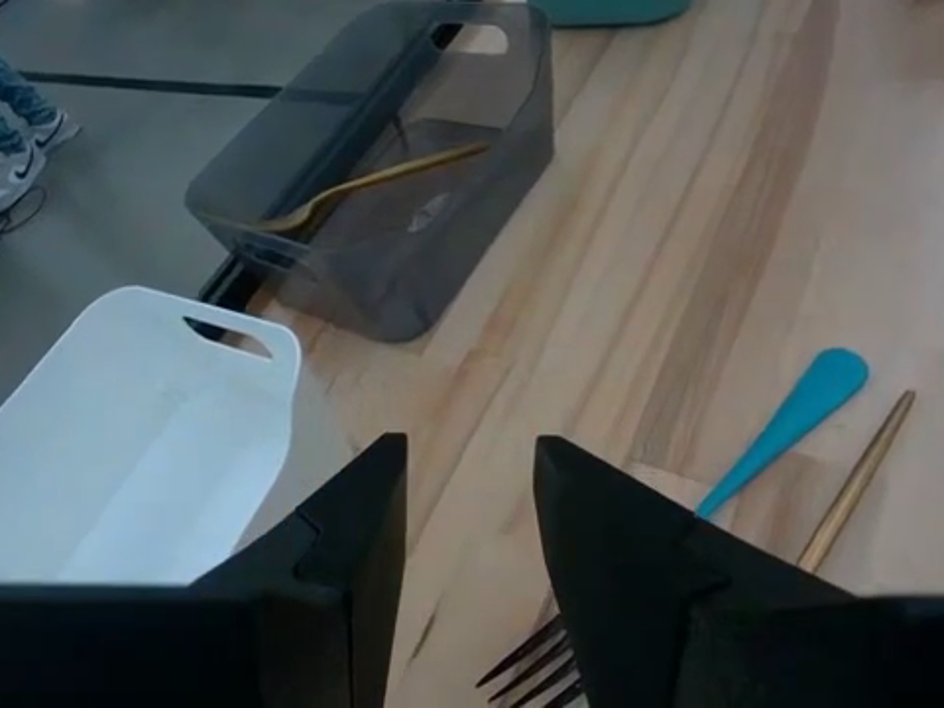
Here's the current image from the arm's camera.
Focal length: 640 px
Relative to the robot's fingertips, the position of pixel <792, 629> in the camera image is lower.
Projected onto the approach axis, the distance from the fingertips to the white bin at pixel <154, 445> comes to 21.5 centimetres.
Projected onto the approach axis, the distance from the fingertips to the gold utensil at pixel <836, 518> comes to 10.3 centimetres.
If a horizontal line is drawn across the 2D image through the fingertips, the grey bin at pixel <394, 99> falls above it.
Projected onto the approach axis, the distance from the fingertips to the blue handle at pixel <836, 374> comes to 14.8 centimetres.
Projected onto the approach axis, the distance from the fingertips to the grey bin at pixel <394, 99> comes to 39.4 centimetres.
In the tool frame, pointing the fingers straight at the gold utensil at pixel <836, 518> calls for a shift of 14.2 centimetres to the right and 7.9 centimetres down.
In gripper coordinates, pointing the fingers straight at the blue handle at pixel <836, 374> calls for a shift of 16.1 centimetres to the right and 4.0 centimetres down.
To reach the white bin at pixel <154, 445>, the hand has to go left.
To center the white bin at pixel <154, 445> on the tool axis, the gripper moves 15.9 centimetres to the left and 10.8 centimetres down.
